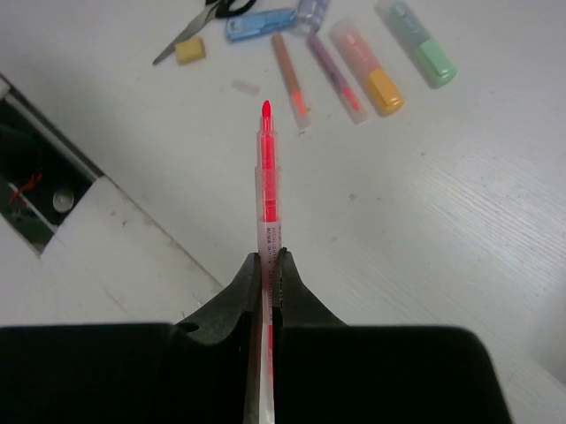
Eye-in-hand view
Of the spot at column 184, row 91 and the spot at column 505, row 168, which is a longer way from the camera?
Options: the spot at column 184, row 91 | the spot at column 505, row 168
the spot at column 184, row 91

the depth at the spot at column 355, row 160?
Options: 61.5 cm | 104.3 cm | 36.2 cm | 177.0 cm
36.2 cm

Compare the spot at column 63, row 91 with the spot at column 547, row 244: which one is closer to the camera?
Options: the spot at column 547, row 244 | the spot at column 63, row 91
the spot at column 547, row 244

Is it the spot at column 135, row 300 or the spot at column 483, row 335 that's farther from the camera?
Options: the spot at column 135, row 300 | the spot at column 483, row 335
the spot at column 135, row 300

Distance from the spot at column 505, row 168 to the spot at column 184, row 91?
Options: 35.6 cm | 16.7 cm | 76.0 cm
35.6 cm

